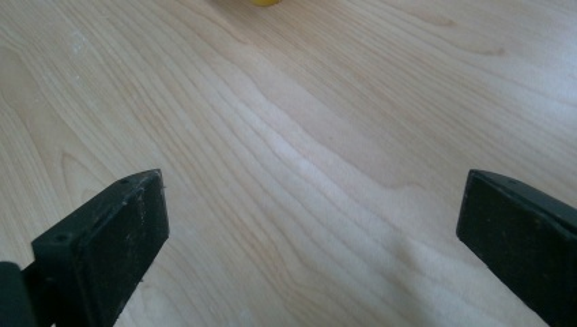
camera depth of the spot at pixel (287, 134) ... 163 millimeters
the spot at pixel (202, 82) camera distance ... 185 millimeters
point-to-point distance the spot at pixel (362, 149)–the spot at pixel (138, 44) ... 171 millimeters
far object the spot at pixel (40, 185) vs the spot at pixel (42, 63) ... the spot at pixel (42, 63)
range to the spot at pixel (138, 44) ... 206 millimeters
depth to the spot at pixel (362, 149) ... 154 millimeters
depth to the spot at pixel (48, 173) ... 172 millimeters
